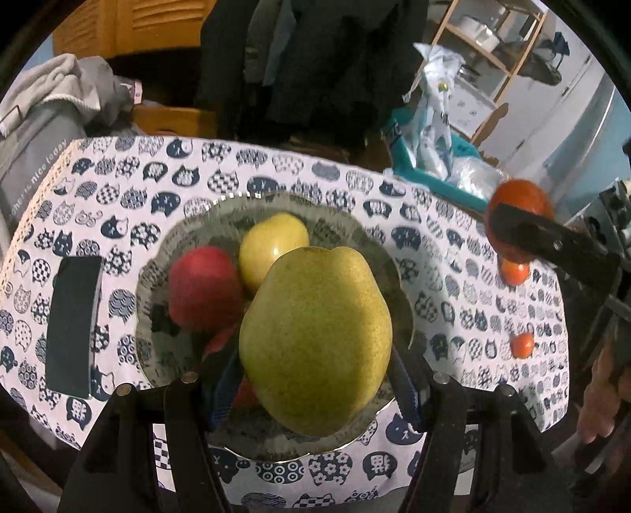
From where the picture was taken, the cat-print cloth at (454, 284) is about 30.5 cm away.
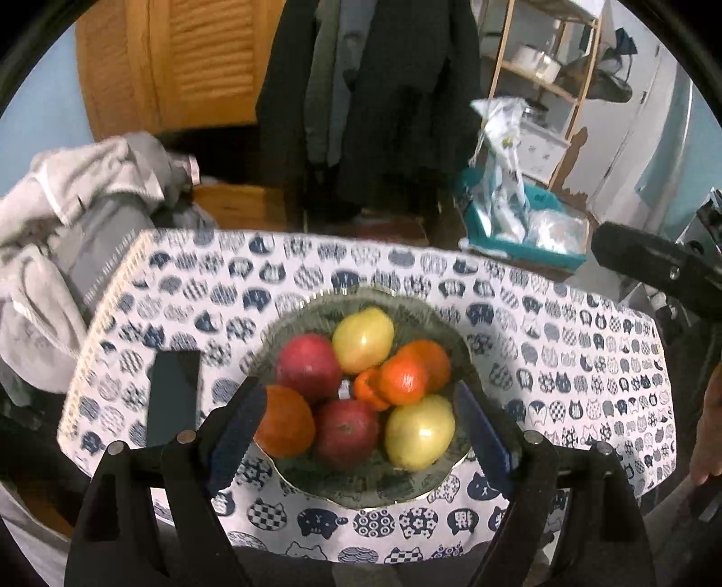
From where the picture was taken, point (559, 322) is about 39.0 cm away.
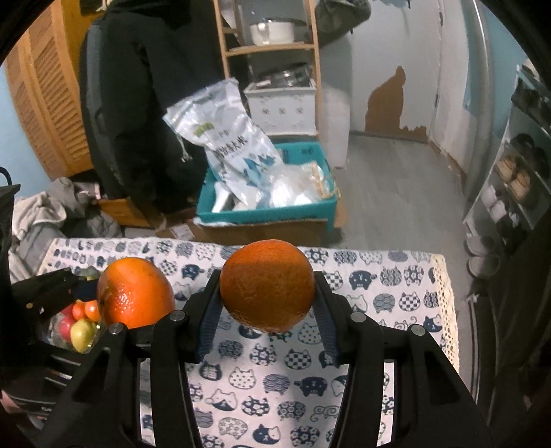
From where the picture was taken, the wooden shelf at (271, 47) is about 48.4 cm away.
